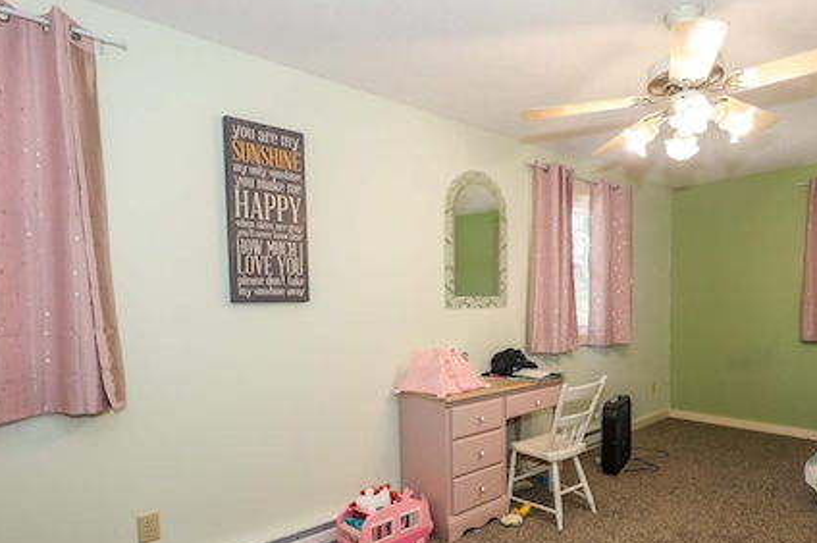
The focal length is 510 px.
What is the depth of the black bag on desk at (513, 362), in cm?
325.3
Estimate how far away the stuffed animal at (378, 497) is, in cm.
243.4
